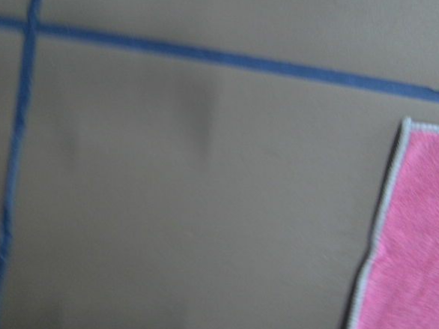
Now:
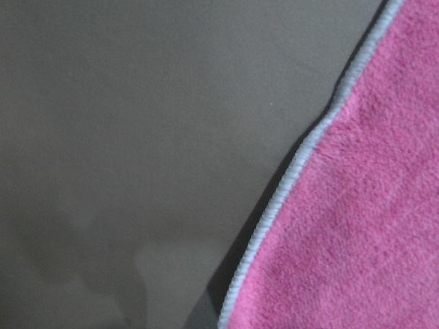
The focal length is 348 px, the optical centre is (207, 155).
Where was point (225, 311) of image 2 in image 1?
out of view
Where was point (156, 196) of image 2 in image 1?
[237, 274]
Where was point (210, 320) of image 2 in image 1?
out of view
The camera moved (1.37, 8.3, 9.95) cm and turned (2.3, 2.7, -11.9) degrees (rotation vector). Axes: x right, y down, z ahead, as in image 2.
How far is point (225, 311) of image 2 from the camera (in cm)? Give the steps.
In image 1: out of view, so can't triangulate
Estimated depth ~ 16.0 cm
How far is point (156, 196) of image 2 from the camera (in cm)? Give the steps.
In image 1: (237, 274)
Lens distortion: small
Without the rotation = (237, 274) rotated by (-2.3, -2.7, 11.9) degrees = (194, 292)
Disparity in y = 292 - 196 = 96 px
Pixels from centre = 292 - 155 = 137 px
Depth = (focal length * move down - pixels from centre * move ahead) / disparity = (348 * 8.3 - 137 * 9.95) / 96 = (2888.4 - 1363.15) / 96 = 1525.25 / 96 = 15.9 cm
